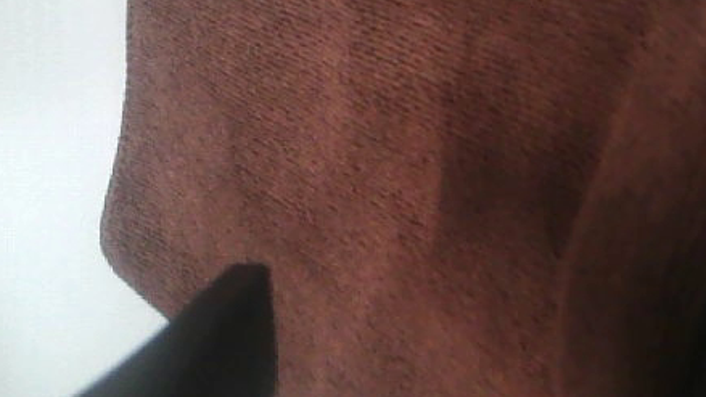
Checking: how far is the towel at column 470, row 42 from my camera right now? Measure in centimetres. No need to be exact.
Answer: 12
With depth held fixed, what translation aligns the gripper with the towel at column 470, row 42? Measure in centimetres. No need to be exact. Use signs: + is right and up.
Answer: (0, 4)
